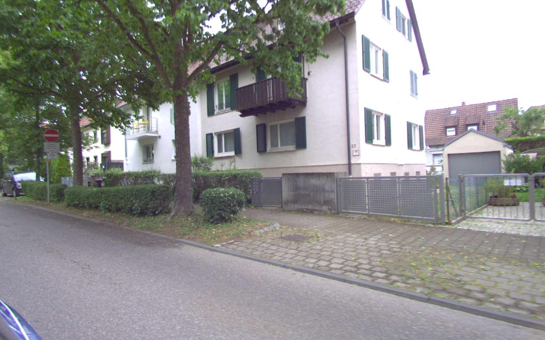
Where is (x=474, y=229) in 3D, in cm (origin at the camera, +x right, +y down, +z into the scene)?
(441, 125, 693)

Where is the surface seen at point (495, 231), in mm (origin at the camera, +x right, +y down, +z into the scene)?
(4699, 1259, 6701)

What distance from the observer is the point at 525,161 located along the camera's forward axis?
1715 centimetres

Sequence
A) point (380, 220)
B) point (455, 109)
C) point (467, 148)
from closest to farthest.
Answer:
point (380, 220) → point (467, 148) → point (455, 109)

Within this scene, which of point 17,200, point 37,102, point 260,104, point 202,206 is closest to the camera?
point 202,206

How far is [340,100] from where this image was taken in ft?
40.8

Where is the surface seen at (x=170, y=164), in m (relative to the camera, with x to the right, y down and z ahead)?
(-6.76, -0.35, 20.29)

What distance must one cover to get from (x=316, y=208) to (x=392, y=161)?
6.20 m

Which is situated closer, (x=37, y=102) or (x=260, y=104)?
(x=260, y=104)

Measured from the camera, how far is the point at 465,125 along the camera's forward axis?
35377 millimetres

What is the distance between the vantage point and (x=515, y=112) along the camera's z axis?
27119 mm

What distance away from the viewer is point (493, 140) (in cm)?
1975

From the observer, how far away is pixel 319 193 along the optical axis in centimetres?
968

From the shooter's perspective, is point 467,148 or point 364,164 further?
point 467,148

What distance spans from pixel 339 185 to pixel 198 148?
438 inches

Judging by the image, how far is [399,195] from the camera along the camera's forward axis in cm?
819

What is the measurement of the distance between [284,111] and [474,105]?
3243cm

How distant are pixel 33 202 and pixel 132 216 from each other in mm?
9831

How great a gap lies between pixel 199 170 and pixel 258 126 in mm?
4087

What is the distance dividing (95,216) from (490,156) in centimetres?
2204

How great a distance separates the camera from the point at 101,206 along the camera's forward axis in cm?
1002

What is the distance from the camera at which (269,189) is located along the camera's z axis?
1111 centimetres

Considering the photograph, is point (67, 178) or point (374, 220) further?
point (67, 178)
